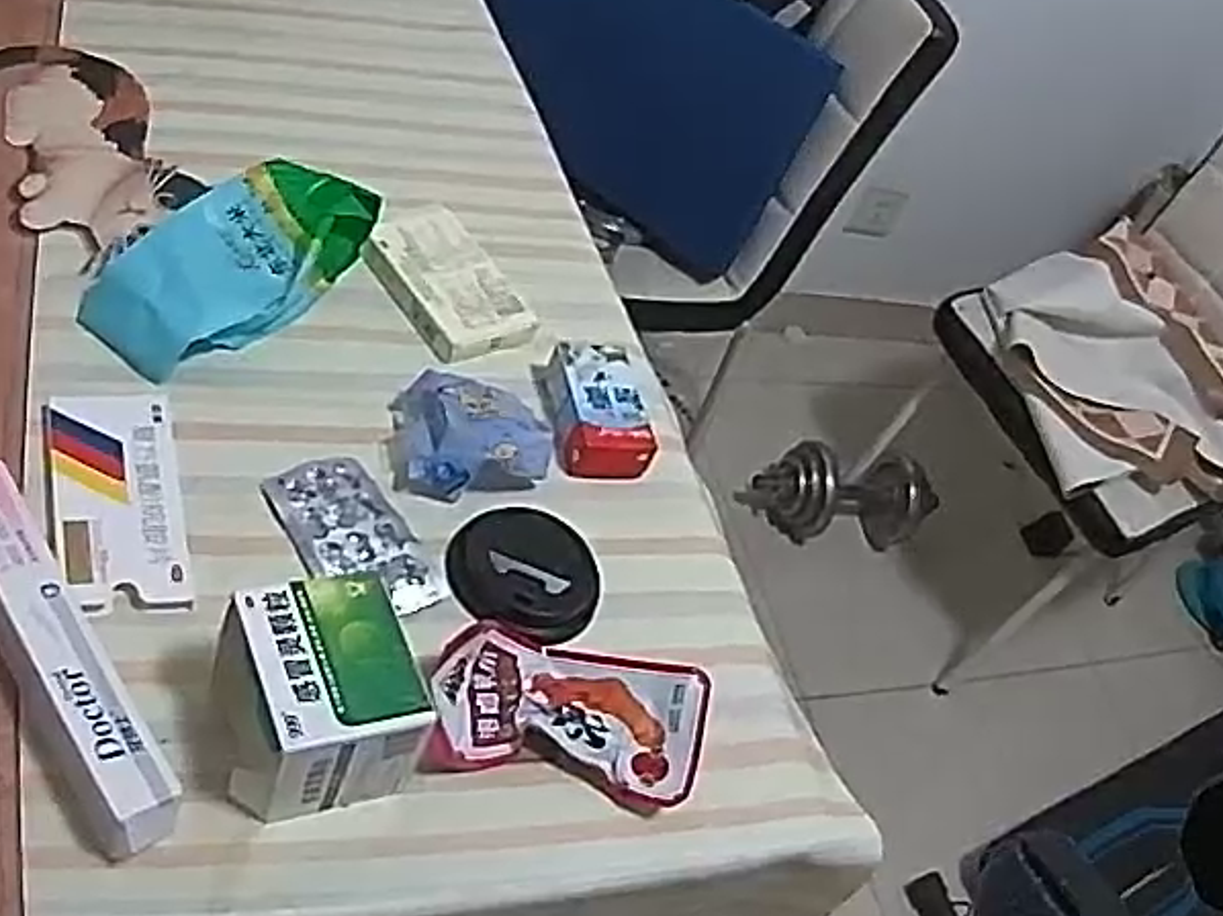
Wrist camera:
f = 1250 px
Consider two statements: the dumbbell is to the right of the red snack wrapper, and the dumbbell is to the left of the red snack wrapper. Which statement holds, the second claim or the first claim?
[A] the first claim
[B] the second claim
A

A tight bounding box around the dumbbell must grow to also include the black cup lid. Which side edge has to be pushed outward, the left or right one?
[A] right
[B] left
B

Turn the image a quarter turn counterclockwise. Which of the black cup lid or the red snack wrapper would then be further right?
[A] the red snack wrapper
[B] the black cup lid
A

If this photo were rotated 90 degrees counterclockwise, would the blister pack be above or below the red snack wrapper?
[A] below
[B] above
A

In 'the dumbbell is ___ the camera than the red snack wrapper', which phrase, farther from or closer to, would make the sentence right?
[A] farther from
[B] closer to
A

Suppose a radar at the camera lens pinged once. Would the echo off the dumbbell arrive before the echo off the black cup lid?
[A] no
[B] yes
A

